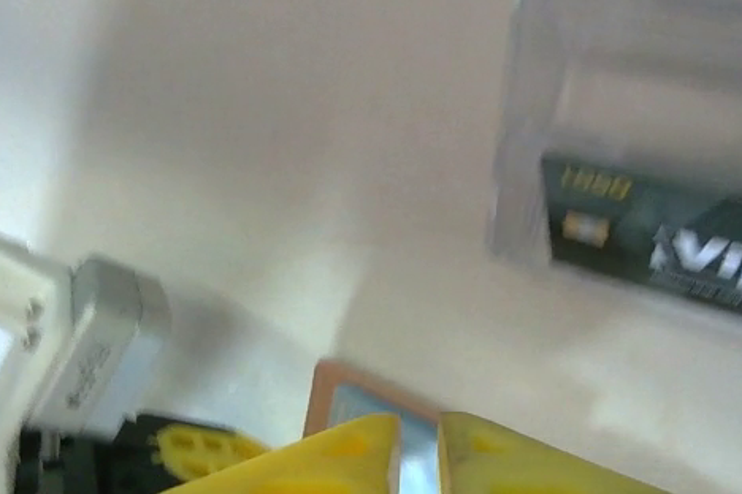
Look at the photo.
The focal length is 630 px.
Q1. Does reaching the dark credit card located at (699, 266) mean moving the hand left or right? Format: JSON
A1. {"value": "right"}

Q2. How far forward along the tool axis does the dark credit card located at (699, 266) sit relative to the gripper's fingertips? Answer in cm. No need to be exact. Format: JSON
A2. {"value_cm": 6}

